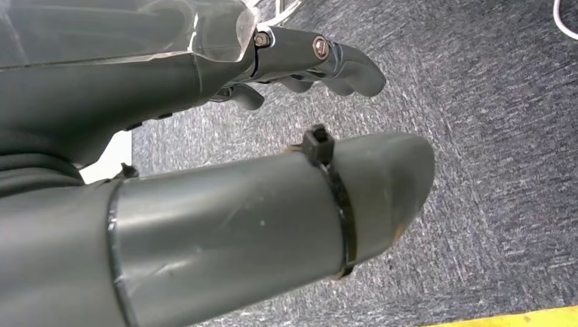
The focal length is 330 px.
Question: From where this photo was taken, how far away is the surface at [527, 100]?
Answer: 52.7 centimeters

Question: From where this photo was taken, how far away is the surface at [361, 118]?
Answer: 70.9 centimeters

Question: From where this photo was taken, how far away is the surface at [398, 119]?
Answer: 65.6 centimeters

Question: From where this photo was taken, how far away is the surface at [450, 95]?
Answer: 60.4 centimeters

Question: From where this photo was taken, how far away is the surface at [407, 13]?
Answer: 69.4 centimeters

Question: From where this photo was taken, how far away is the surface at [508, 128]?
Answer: 53.5 centimeters

